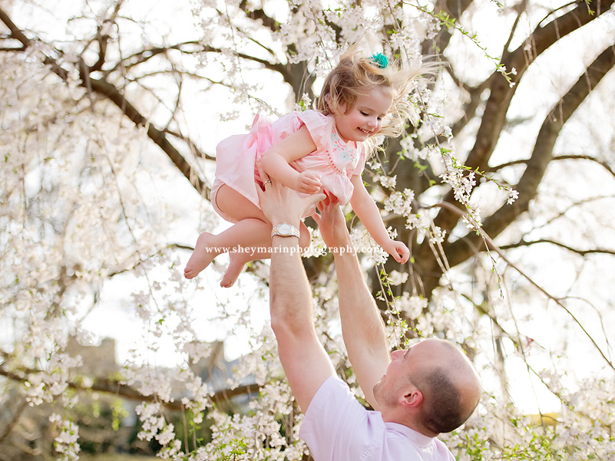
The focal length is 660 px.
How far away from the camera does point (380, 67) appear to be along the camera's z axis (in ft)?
6.33

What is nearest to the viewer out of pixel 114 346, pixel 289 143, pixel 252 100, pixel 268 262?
pixel 289 143

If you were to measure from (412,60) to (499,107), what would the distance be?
91.7 inches

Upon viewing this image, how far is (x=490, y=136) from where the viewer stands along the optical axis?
14.8 feet

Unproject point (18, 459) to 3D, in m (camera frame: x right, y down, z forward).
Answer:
(-3.96, 3.13, 9.14)

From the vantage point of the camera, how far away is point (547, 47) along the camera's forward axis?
14.1 feet

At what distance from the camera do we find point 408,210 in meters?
3.08

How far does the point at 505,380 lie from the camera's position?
11.7ft

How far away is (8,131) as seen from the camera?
12.4 ft

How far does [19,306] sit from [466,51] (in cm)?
295

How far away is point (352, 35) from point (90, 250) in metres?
2.39

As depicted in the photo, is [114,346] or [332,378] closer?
[332,378]

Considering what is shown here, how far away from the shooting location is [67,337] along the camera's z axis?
3.68m

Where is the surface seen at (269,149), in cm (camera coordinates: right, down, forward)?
(-11, -24, 193)

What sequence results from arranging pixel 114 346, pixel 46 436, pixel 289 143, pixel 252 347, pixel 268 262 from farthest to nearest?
pixel 46 436 → pixel 114 346 → pixel 268 262 → pixel 252 347 → pixel 289 143

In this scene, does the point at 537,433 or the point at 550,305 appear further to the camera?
the point at 550,305

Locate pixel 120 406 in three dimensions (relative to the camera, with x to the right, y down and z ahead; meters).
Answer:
(-1.07, 1.01, 3.82)

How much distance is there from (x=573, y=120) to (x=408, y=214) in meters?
3.17

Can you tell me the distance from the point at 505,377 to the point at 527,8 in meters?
1.98

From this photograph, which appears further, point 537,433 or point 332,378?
point 537,433

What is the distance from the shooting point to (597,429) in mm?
3341

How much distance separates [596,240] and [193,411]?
148 inches

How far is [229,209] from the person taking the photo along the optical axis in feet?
6.61
